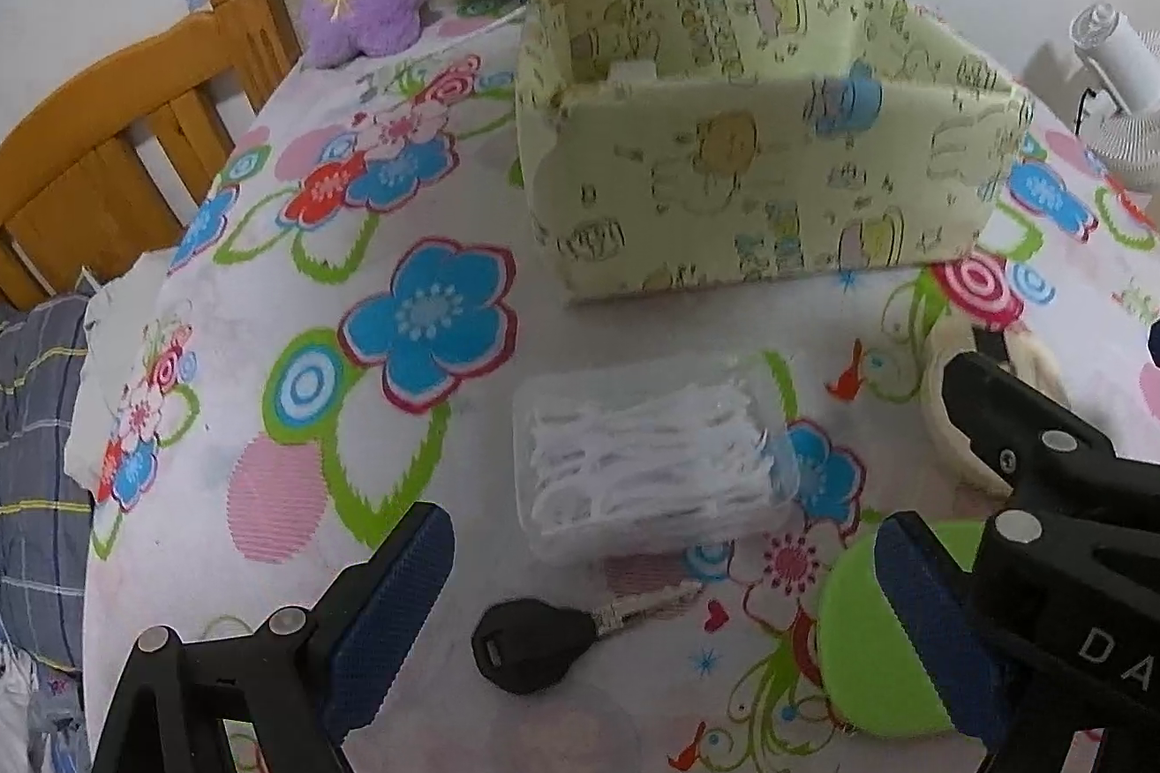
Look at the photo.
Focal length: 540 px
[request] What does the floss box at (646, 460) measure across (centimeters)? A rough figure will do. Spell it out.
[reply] Nine centimetres
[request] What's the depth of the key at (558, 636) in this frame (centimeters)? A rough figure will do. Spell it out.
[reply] Fifteen centimetres
